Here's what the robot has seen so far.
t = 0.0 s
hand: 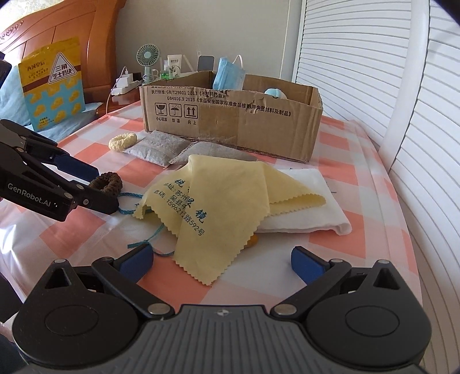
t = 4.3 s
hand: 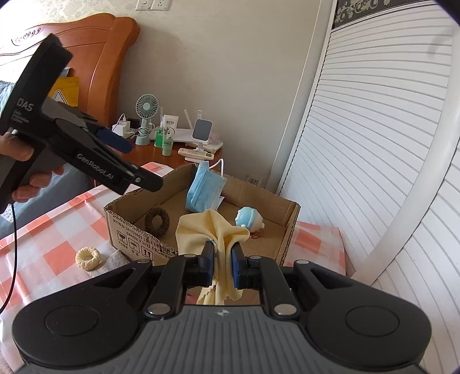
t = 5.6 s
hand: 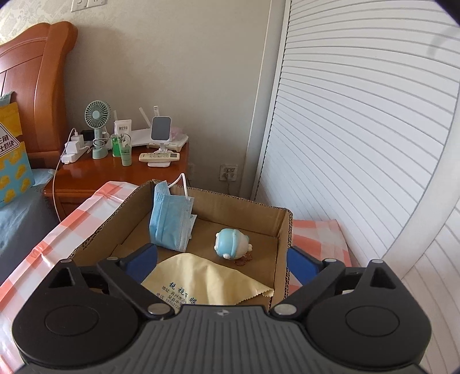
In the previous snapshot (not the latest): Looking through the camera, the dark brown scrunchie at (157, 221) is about 36 centimeters away.
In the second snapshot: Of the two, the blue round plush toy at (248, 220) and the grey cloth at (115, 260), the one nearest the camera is the grey cloth.
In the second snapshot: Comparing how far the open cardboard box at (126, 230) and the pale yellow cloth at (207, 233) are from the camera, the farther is the open cardboard box.
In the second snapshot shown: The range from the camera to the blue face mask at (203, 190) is 39 centimeters.
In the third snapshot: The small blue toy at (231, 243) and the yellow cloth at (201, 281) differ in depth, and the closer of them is the yellow cloth.
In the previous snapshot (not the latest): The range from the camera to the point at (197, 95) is 91 centimeters.
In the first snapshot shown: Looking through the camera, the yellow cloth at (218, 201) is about 16 centimeters away.
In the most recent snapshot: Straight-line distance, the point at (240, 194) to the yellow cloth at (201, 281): 87 centimeters.
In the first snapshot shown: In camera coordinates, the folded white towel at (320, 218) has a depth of 16 centimeters.
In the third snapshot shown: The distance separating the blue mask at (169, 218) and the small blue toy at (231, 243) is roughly 9 centimeters.
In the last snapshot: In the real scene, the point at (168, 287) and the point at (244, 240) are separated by 12 centimeters, point to point.
